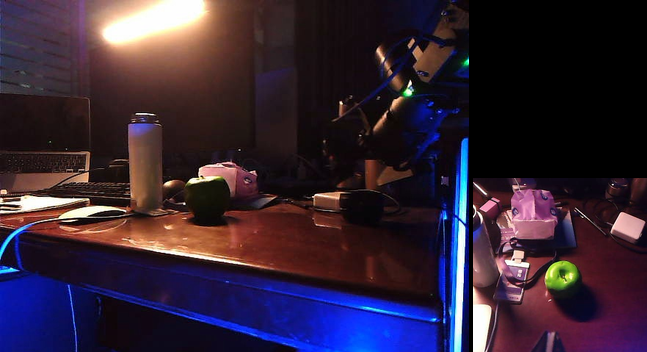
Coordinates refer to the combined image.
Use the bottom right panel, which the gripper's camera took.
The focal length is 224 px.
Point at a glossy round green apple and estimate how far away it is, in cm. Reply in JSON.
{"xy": [564, 277], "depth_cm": 47.2}
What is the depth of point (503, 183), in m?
0.759
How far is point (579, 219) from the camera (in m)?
0.672
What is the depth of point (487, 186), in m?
0.738
